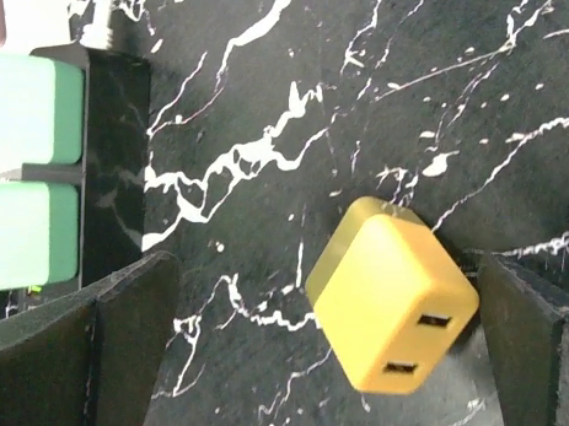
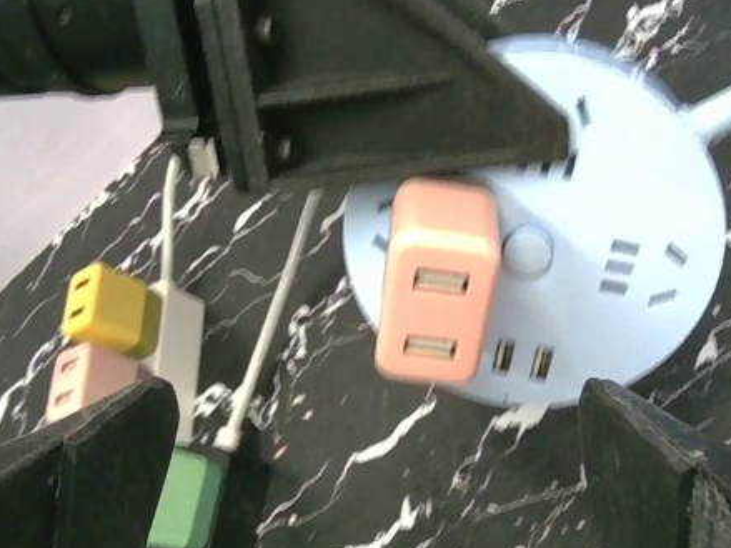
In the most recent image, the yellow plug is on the left.
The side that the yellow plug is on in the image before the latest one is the right.
